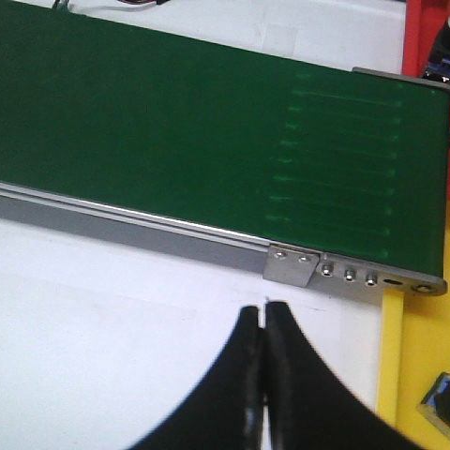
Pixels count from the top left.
<question>For alignment with the green belt, what lateral step should the arm take?</question>
<answer>6.0 cm to the left</answer>
<question>hmm, the red tray near (423, 38)... left of my hand or right?</question>
<answer>right</answer>
<question>Would you say the end effector should go up or down, in its camera view, to point directly at the red tray near (423, 38)?</question>
<answer>up</answer>
<question>Are my finger tips less than 12 cm off from the yellow tray near (413, 356)?</question>
<answer>no</answer>
<question>What vertical offset, in the gripper frame, lies between the green belt and the gripper's approach axis?</question>
<answer>1.2 cm up</answer>
